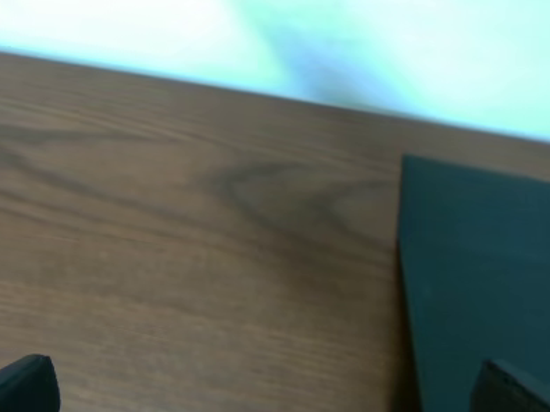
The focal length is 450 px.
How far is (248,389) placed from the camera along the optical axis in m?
0.319

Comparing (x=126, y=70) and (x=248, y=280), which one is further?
(x=126, y=70)

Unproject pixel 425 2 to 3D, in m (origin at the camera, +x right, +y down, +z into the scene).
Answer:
(0.112, -0.153, 0.346)

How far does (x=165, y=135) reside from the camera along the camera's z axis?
401 millimetres

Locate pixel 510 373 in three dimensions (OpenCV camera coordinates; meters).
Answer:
(0.044, 0.031, 0.084)

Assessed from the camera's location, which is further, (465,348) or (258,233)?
(258,233)

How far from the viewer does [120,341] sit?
1.063 feet

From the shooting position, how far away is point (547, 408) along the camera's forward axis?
0.072m

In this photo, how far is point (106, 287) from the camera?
340mm

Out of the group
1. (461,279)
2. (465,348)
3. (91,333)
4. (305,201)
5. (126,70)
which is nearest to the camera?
(465,348)

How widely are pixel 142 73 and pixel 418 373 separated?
356mm

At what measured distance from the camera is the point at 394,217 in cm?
38.7

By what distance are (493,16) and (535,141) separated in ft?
0.478

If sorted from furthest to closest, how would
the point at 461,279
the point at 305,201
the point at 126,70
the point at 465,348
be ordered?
the point at 126,70
the point at 305,201
the point at 461,279
the point at 465,348

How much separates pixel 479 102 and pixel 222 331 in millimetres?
310

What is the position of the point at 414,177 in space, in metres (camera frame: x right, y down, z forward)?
(0.123, -0.025, 0.405)

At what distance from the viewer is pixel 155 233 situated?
362mm

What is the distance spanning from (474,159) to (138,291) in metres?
0.316

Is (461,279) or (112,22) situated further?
(112,22)

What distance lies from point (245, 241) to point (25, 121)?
22.4cm

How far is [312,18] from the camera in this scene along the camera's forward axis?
0.372m

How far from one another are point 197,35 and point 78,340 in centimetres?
27.1

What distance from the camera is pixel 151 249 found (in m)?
0.355
